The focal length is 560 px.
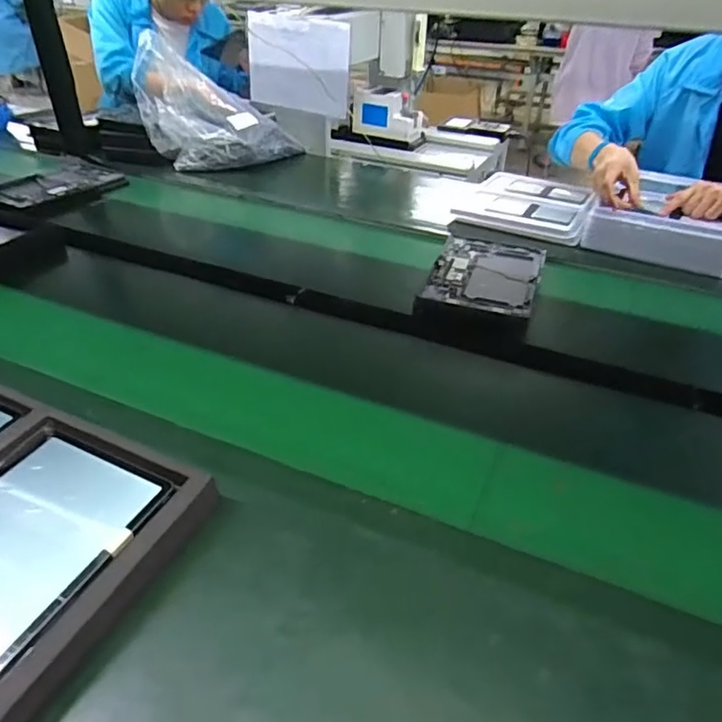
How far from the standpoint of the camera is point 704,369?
0.845 meters

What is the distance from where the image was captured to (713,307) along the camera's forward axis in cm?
96.7

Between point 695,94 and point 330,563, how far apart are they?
124.3cm

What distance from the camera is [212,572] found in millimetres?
495

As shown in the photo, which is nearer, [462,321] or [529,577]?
[529,577]

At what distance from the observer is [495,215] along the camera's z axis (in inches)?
45.50

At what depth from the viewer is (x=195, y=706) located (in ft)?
1.374

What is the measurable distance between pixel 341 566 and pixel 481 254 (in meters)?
0.660

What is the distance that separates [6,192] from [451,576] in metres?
1.174

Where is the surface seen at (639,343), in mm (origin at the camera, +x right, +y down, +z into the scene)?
(438, -28, 881)

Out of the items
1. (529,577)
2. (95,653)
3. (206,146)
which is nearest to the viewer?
(95,653)

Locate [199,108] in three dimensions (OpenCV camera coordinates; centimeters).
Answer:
(-40.0, -62.6, 139.0)

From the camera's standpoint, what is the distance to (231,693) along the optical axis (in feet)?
1.400

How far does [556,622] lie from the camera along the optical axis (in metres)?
0.453

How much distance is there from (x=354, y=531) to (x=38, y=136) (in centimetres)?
150.7

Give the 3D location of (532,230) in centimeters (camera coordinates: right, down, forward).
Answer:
(33.8, -25.9, 110.8)

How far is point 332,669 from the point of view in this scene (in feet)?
1.441

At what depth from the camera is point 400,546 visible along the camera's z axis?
1.687 ft

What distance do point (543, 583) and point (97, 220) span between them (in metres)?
1.402

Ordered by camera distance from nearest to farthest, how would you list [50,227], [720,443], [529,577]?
[529,577] < [720,443] < [50,227]

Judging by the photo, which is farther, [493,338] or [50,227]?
[50,227]

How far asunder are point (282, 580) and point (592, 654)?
26.0cm

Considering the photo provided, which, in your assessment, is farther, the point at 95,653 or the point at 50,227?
the point at 50,227
